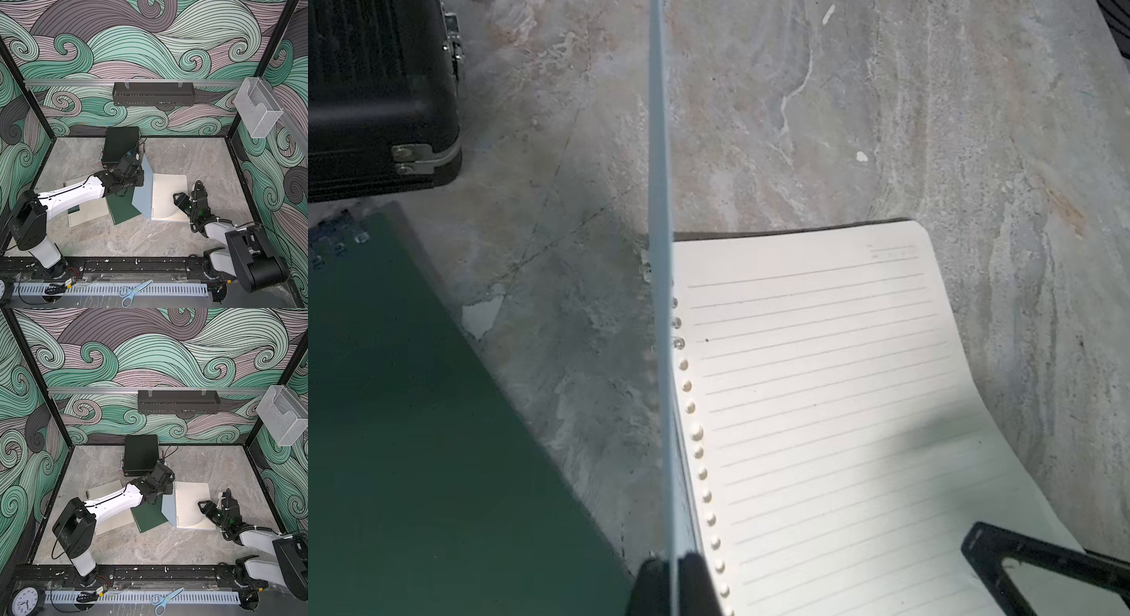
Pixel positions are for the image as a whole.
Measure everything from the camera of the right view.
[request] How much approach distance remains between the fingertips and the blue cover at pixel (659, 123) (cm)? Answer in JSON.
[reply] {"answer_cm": 21.6}
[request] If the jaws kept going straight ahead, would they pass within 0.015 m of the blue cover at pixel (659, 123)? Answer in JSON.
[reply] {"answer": false}
